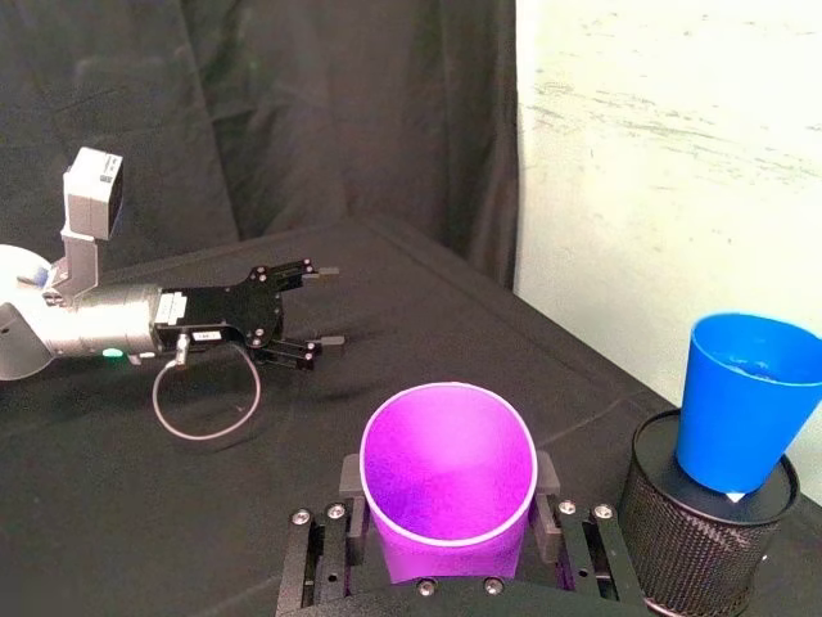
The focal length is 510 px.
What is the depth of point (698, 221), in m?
0.679
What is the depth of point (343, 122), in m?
0.822
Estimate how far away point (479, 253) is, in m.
1.036
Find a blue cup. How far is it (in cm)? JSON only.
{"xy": [746, 400], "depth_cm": 23.0}
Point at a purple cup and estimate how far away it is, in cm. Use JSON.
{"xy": [447, 485], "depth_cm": 17.8}
